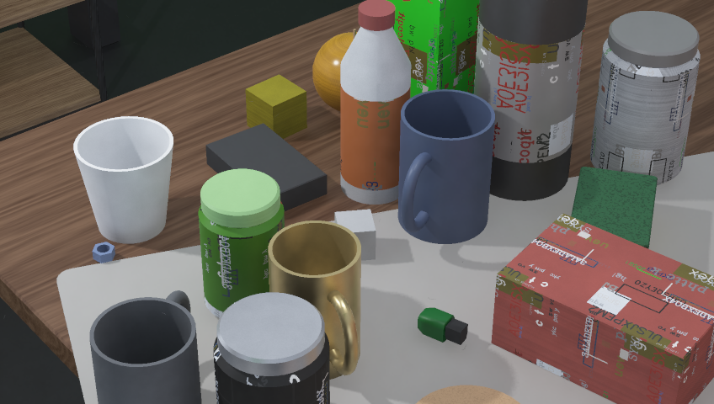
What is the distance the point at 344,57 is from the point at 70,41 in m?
1.749

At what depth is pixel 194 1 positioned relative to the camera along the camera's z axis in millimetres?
3005

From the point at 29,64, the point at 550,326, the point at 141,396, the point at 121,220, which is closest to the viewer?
the point at 141,396

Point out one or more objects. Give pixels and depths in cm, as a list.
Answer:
- jar [272, 352]: 96.9 cm

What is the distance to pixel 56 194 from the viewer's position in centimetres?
128.4

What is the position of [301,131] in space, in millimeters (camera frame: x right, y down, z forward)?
(-51, -65, 1366)

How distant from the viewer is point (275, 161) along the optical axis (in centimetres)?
128.8

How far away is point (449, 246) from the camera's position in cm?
122.3

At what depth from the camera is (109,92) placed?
2721 mm

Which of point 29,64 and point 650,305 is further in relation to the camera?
point 29,64

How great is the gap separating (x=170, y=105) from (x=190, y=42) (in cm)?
149.3

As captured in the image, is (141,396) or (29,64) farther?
(29,64)

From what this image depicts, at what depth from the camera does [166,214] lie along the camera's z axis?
1.243 meters

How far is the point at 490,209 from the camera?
126.5 centimetres

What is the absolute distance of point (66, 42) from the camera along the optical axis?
2867mm

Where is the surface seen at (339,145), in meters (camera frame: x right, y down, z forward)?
(-0.016, -0.052, 1.348)

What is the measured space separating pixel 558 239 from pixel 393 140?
0.625 feet

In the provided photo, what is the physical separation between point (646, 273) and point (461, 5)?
0.316 meters
